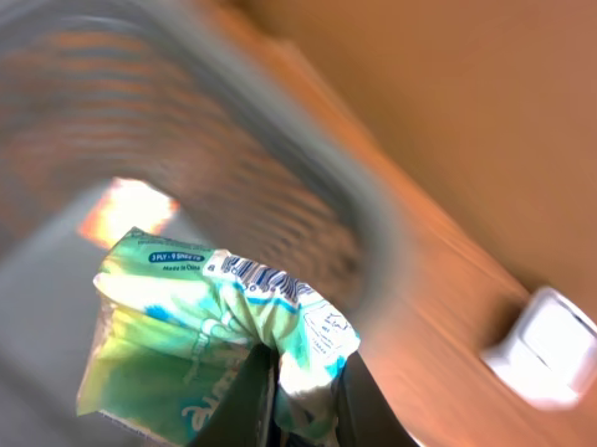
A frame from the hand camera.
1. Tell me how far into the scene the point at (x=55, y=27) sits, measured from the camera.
About 0.252 m.
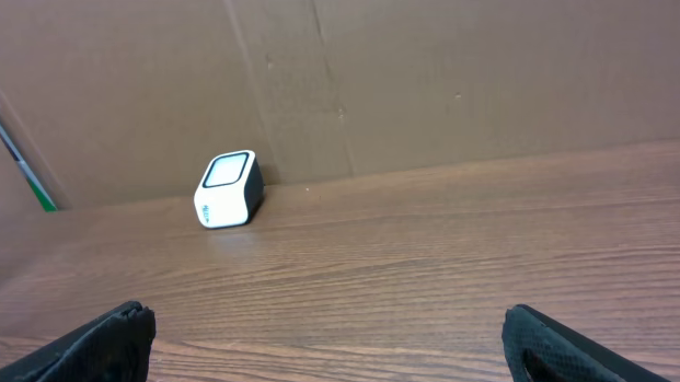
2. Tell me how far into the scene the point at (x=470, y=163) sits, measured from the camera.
About 0.595 m.
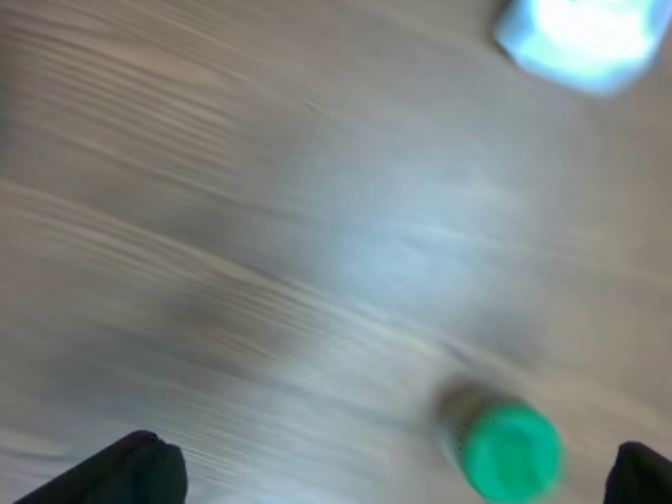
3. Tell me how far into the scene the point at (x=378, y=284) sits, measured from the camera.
About 0.434 m.
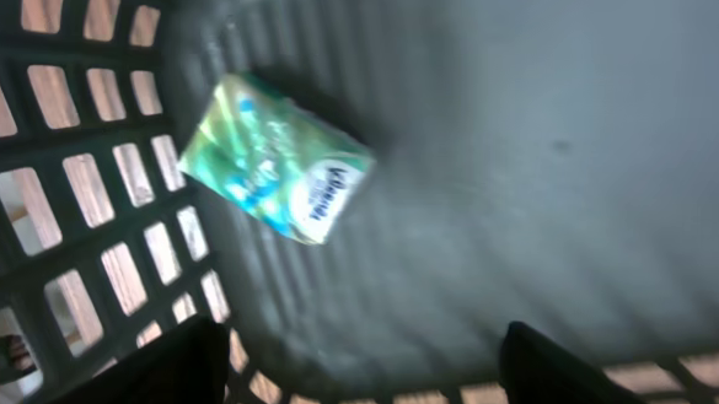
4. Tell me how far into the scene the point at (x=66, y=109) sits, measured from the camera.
About 0.142 m.
